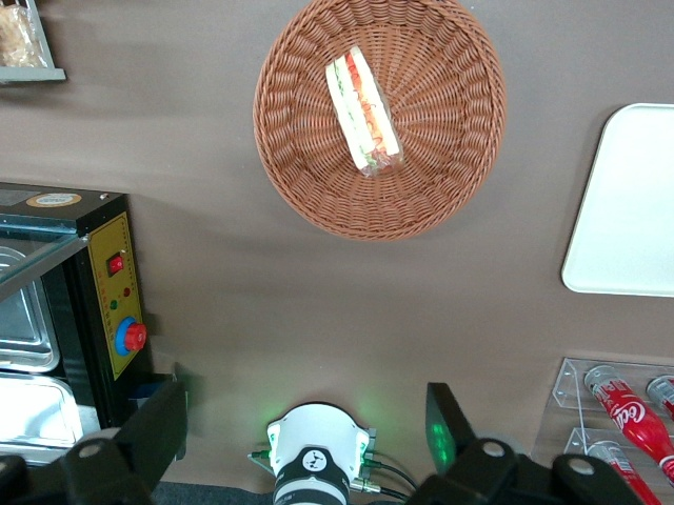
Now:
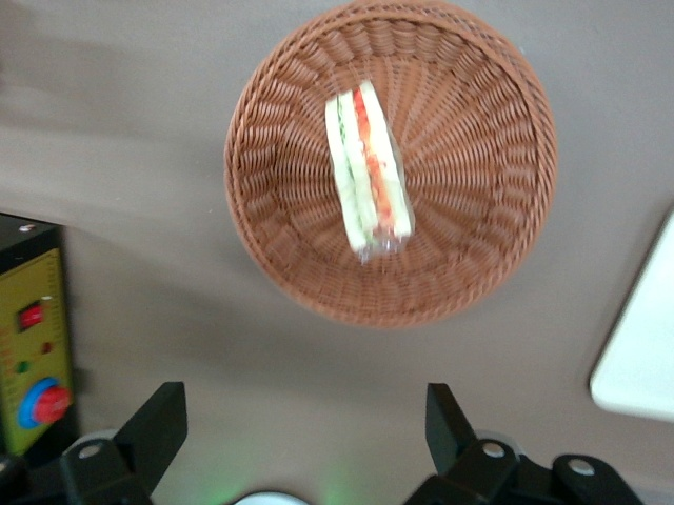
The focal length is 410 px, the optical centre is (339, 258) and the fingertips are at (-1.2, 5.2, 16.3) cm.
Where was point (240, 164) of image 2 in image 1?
[266, 122]
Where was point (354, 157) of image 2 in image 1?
[351, 104]
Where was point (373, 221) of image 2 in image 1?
[371, 147]
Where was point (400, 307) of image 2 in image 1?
[400, 222]
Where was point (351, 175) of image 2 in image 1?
[351, 117]
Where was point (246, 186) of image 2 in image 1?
[272, 140]
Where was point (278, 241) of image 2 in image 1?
[300, 181]
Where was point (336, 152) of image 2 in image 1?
[338, 102]
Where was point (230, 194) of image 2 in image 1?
[260, 146]
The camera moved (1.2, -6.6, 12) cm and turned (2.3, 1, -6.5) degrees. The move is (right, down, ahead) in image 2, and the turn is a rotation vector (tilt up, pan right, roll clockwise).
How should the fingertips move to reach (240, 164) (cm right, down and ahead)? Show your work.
In image 1: (266, 122)
Lens distortion: small
With the camera's turn undone = (266, 122) rotated by (-2.3, -1, 6.5) degrees = (274, 132)
Disparity in x = 274 - 240 = 34 px
Pixels from centre = 274 - 339 = -65 px
Depth = (focal length * move right - pixels from centre * move ahead) / disparity = (410 * 1.2 - (-65) * 12) / 34 = (492 - (-780)) / 34 = 1272 / 34 = 37.4 cm
Right of the camera = (x - centre x) * depth / focal length = (240 - 339) * 37.4 / 410 = -9.0 cm
Down from the camera = (y - centre y) * depth / focal length = (164 - 258) * 37.4 / 410 = -8.6 cm
Offset = (right, down, depth) - fingertips = (-9.0, -8.6, 37.4) - (-1.2, 5.2, 16.3) = (-7.8, -13.8, 21.1) cm
Between the fingers? no
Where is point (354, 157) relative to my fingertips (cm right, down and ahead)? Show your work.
In image 1: (351, 104)
Lens distortion: small
With the camera's turn undone = (351, 104) rotated by (-2.3, -1, 6.5) degrees = (360, 124)
Disparity in y = 124 - 157 = -33 px
Pixels from centre = 124 - 258 = -134 px
Depth = (focal length * move down - pixels from centre * move ahead) / disparity = (410 * (-6.6) - (-134) * 12) / (-33) = (-2706 - (-1608)) / (-33) = -1098 / (-33) = 33.3 cm
Right of the camera = (x - centre x) * depth / focal length = (354 - 339) * 33.3 / 410 = 1.2 cm
Down from the camera = (y - centre y) * depth / focal length = (157 - 258) * 33.3 / 410 = -8.2 cm
Offset = (right, down, depth) - fingertips = (1.2, -8.2, 33.3) - (-1.2, 5.2, 16.3) = (2.4, -13.4, 17.0) cm
Between the fingers? no
